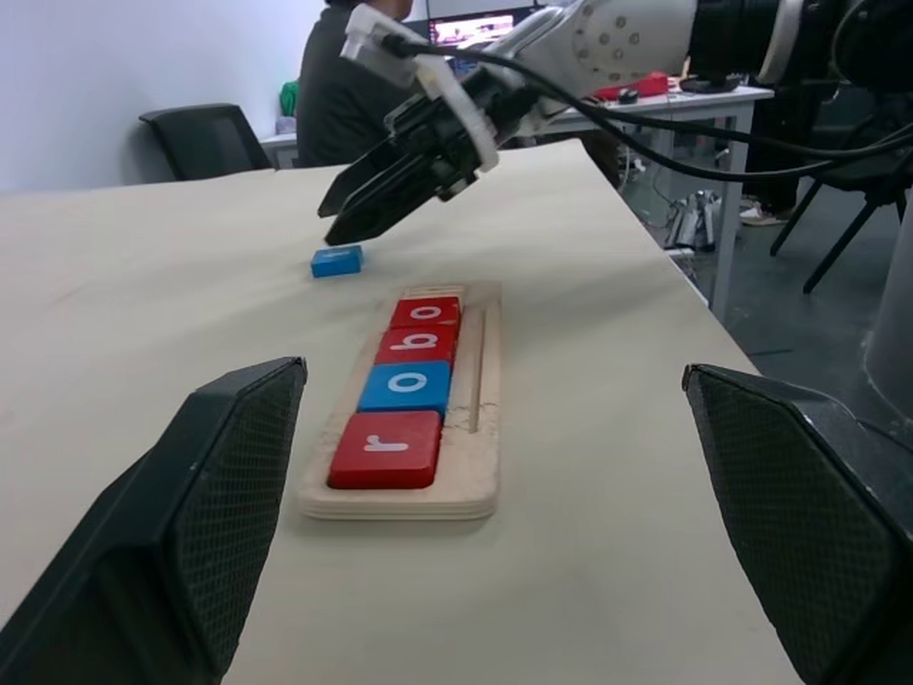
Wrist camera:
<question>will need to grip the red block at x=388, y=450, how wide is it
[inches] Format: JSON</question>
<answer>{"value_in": 1.2}</answer>
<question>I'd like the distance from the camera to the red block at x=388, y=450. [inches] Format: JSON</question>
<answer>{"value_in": 6.7}</answer>
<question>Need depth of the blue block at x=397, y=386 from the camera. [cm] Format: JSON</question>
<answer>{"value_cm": 20.2}</answer>
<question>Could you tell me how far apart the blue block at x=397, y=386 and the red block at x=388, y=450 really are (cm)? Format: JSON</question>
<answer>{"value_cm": 3.6}</answer>
